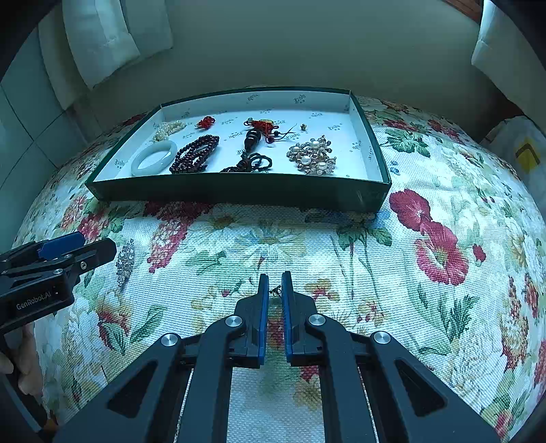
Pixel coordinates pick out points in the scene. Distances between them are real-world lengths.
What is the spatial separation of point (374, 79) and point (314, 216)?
47.3cm

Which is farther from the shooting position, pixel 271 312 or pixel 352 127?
pixel 352 127

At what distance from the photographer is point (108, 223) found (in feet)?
0.60

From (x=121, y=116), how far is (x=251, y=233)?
2.258ft

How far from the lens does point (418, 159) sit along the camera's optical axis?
204mm

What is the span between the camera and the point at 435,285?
12.0 cm

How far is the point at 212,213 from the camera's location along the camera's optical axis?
17.5cm

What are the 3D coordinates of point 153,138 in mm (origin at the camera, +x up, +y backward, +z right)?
(146, -277, -199)

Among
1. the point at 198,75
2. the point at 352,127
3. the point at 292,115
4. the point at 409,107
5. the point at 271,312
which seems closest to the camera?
the point at 271,312

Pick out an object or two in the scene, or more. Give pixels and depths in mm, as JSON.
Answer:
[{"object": "tiny charm", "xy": [275, 290], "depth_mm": 132}]

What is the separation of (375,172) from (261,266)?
124 millimetres

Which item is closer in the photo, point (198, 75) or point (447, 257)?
point (447, 257)

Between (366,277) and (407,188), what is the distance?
0.11 m

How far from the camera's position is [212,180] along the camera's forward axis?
155 mm

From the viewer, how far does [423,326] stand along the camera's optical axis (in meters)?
0.10

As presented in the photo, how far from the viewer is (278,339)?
0.11 m

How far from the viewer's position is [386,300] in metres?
0.12

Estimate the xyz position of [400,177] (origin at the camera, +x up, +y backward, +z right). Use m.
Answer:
(0.052, -0.185, 0.130)
